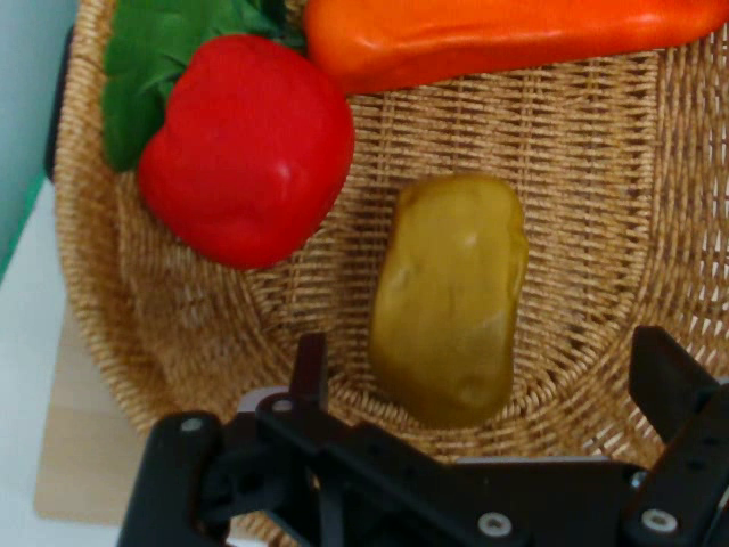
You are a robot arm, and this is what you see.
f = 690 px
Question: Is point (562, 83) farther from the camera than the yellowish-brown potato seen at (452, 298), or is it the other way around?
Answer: Point (562, 83) is the farther one.

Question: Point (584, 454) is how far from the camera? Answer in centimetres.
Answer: Roughly 25.9 cm.

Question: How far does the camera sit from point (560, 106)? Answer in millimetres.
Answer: 298 mm.

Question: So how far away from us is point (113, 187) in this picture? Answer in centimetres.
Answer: It's about 24.1 cm away.

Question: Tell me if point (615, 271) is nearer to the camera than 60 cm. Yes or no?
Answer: yes

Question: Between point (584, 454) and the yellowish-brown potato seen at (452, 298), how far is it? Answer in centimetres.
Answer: Around 8.3 cm.

